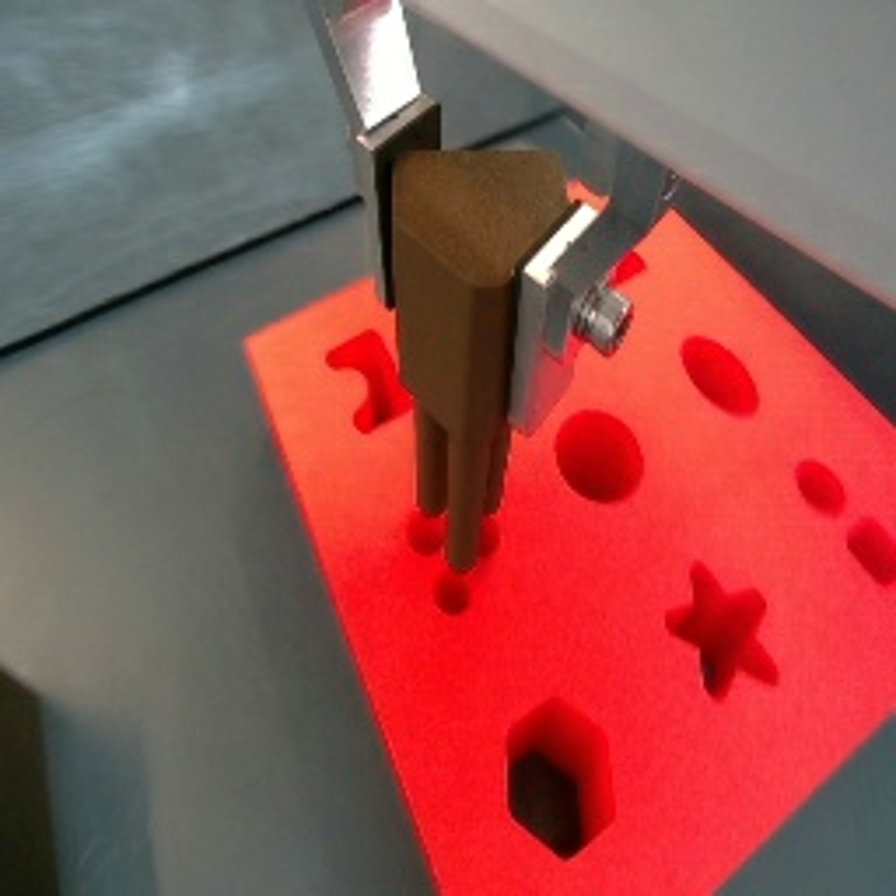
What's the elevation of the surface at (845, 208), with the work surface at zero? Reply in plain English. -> Its height is 7.5 in.
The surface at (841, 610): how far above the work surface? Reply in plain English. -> Its height is 1.9 in.
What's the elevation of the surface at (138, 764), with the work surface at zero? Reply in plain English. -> Its height is 0.0 in.
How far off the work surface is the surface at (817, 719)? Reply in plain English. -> It's 1.9 in up.
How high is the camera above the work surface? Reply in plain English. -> The camera is at 9.0 in.
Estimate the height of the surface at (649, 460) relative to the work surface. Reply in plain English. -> It's 1.9 in up.
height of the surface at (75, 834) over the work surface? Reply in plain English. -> It's 0.0 in up.
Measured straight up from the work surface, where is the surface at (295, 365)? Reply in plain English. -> It's 1.9 in up.
